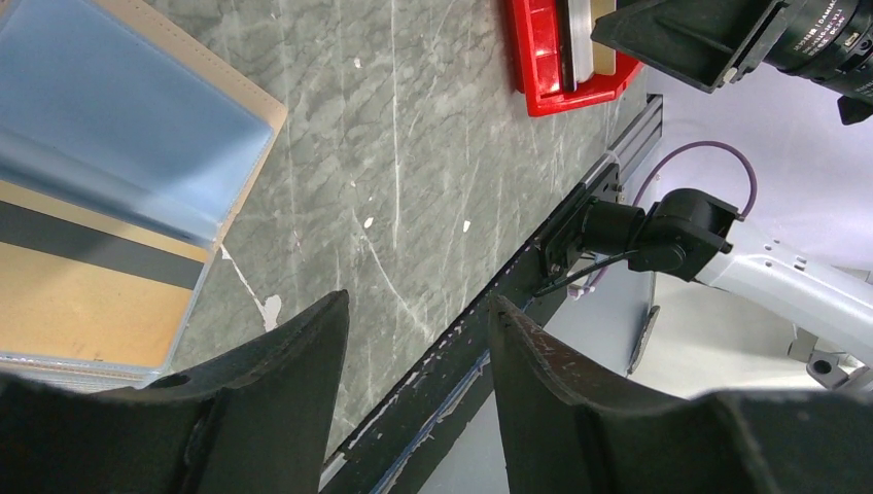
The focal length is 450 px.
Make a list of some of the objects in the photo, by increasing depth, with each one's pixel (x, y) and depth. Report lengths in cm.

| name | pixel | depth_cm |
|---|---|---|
| cardboard box | [130, 150] | 17.1 |
| red plastic tray | [533, 24] | 31.8 |

